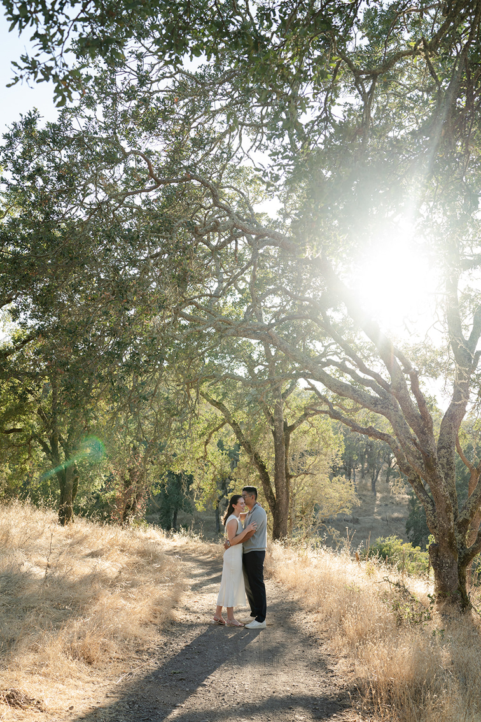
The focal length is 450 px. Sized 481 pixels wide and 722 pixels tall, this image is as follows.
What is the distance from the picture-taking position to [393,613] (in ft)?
19.1

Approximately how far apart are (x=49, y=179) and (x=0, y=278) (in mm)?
1813

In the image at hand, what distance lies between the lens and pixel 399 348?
870cm

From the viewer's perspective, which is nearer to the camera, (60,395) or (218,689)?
(218,689)

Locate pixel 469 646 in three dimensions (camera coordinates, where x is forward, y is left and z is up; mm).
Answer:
(5052, -2558, -3193)

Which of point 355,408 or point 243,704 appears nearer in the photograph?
point 243,704

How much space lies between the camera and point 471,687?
3.74 metres

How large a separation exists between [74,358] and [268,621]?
4992 millimetres

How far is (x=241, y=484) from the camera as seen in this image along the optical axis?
25071mm

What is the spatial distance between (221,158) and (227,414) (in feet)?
34.4

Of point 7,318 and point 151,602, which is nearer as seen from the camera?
point 151,602

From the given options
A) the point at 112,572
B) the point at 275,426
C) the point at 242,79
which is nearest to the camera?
the point at 242,79

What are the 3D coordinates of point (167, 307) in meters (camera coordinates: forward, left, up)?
(5.77, 0.93, 0.68)

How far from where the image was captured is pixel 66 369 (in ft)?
18.0

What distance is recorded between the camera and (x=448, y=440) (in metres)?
8.51

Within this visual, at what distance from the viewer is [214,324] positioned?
792cm

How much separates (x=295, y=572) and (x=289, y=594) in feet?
2.52

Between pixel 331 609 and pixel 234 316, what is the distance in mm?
9889

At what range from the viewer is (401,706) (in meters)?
3.77

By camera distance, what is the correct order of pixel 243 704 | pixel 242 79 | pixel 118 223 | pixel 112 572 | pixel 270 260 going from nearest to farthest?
pixel 243 704, pixel 242 79, pixel 118 223, pixel 112 572, pixel 270 260

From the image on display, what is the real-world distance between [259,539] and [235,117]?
6297 mm

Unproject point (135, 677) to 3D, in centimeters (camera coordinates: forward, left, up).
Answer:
(457, 106, -321)

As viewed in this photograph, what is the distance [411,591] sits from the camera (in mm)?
7798
